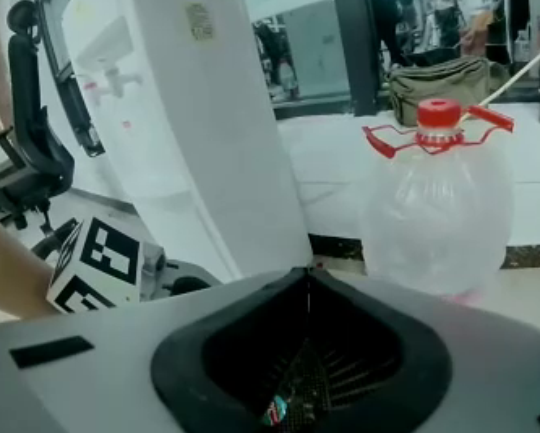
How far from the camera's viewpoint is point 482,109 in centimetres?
28.7

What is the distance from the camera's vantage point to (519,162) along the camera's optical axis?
0.361 meters

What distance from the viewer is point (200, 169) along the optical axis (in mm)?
407

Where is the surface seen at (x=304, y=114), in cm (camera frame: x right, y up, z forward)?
(12.4, 38.3, 85.8)

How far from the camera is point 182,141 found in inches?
14.42

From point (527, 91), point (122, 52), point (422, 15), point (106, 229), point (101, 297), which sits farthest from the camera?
point (422, 15)

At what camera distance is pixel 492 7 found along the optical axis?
1.366ft

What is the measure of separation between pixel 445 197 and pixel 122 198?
169.9cm

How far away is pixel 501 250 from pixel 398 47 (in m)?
0.791

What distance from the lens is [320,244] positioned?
81.0cm

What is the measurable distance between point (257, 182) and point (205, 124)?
18.9 cm

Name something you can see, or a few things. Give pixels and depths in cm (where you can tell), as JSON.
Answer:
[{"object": "white water dispenser", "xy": [175, 107]}, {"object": "red cap", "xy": [438, 112], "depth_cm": 26.1}]

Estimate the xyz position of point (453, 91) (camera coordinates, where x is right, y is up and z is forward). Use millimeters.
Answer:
(426, 270, 417)

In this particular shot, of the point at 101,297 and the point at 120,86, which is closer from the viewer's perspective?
the point at 101,297

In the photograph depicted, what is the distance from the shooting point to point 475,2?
434 mm

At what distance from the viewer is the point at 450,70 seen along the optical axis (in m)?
0.395

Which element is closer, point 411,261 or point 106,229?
point 106,229

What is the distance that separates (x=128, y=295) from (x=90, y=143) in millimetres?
1700
